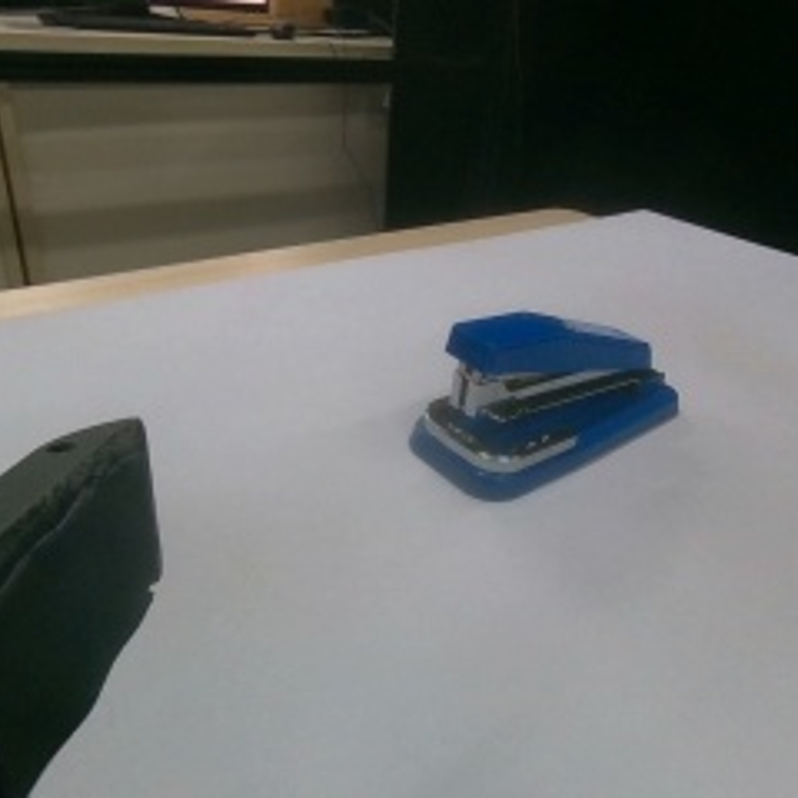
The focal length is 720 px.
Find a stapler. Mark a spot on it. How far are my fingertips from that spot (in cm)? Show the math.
Where the fingertips would meet: pixel (480, 447), depth ~ 11.4 cm
Stapler: pixel (556, 394), depth ~ 30.5 cm
Forward = object depth - fingertip depth = 30.5 - 11.4 = 19.1 cm
Right of the fingertips ~ 4.8 cm
Down from the fingertips ~ -1.0 cm
Total distance = sqrt(forward**2 + right**2 + down**2) = sqrt(19.1**2 + 4.8**2 + (-1.0)**2) = 19.7 cm
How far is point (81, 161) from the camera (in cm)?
141.5
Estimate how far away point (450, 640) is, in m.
0.215
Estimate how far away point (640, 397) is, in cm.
33.8
